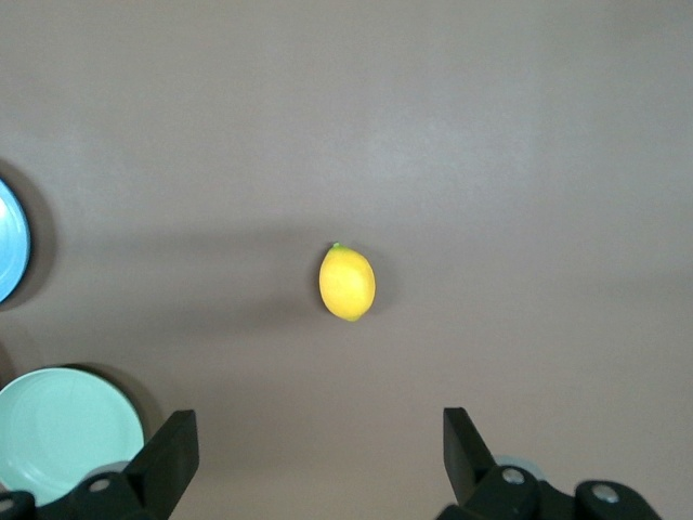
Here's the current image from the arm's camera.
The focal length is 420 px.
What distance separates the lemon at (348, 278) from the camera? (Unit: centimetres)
46.6 centimetres
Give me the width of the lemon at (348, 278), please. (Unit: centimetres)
6.9 centimetres
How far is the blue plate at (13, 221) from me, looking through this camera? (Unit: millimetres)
495 millimetres
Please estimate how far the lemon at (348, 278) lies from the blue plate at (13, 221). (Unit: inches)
16.0 inches
